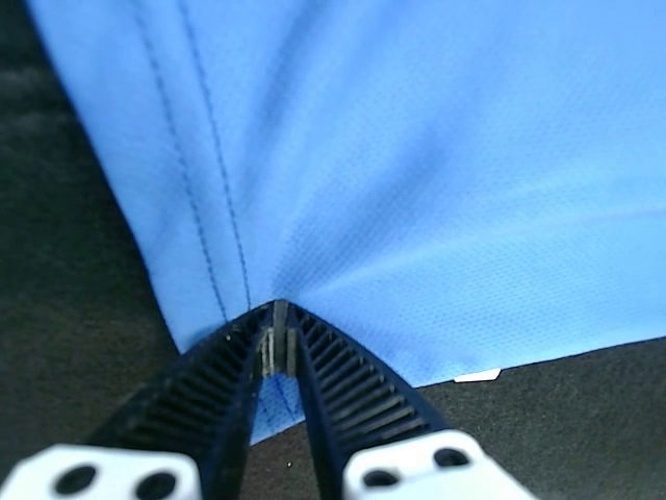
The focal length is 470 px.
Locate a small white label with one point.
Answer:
(479, 376)

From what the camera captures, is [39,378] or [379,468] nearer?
[379,468]

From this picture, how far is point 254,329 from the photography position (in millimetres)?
118

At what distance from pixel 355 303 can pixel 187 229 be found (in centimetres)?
5.1

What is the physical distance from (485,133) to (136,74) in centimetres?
8.7

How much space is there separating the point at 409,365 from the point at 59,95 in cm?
11.9

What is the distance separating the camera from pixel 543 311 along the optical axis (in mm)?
153

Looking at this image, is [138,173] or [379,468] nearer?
[379,468]

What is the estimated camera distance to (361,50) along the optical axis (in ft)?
0.36

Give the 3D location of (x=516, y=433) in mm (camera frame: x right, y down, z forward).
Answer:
(83, 81, 202)

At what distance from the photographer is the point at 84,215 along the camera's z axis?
12.0cm

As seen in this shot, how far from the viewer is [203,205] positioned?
11.7 cm

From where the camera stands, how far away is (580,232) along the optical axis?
144 millimetres

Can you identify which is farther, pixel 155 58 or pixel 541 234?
pixel 541 234

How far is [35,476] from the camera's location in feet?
0.23

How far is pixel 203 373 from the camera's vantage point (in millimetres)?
94

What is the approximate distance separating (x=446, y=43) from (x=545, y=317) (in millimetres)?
92

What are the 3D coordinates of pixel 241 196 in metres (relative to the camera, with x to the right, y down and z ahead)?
(-0.020, -0.012, 0.117)
